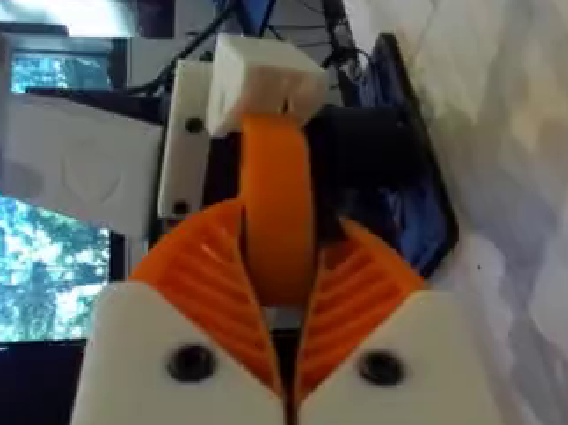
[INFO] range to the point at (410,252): 47 centimetres.
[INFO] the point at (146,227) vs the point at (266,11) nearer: The point at (146,227).
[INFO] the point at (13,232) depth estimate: 312 centimetres.
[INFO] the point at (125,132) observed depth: 31 centimetres.
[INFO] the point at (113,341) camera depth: 15 centimetres.
